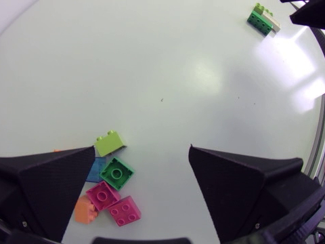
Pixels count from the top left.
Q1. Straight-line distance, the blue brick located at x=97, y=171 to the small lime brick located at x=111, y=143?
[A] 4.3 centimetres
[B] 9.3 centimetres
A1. A

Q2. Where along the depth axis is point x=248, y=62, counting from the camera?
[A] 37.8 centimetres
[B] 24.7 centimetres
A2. B

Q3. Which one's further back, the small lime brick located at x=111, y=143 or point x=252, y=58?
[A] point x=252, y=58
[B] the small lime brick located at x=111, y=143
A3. A

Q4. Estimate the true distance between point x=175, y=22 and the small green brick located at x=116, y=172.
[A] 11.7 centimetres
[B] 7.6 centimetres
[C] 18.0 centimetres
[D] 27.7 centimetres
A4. D

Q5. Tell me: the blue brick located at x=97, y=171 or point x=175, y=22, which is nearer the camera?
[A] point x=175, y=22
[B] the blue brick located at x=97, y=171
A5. B

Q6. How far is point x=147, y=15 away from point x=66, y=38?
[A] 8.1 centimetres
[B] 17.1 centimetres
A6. B

